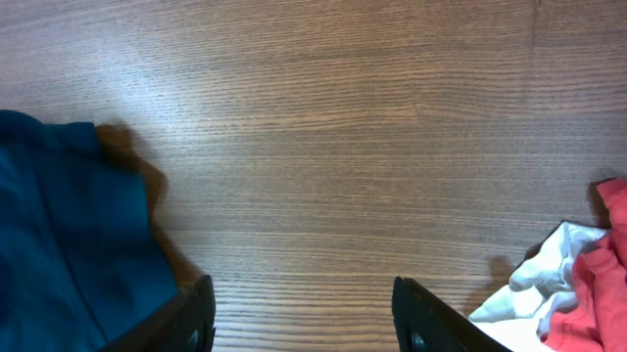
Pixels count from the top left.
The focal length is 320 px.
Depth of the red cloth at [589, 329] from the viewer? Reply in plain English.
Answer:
It's 224 millimeters away.
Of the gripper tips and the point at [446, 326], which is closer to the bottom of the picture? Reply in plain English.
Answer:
The point at [446, 326] is closer to the bottom edge than the gripper tips.
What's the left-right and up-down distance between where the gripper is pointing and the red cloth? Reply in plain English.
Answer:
Move 198 millimeters right and 122 millimeters down to align with the red cloth.
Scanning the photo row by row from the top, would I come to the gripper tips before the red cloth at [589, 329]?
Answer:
Yes.
